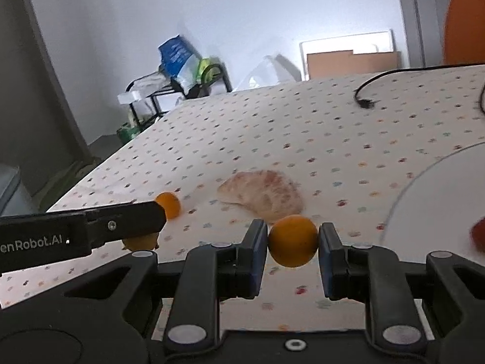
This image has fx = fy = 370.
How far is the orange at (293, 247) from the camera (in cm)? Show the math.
Actual size ≈ 1.9 cm
Endpoints: (293, 215), (293, 267)
Size in the image = 267 − 215 = 52 px
Distance = focal length × actual size / size in the image = 370 × 1.9 / 52 = 13.5 cm
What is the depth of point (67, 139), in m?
2.476
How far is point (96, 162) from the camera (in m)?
2.432
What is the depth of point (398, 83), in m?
0.483
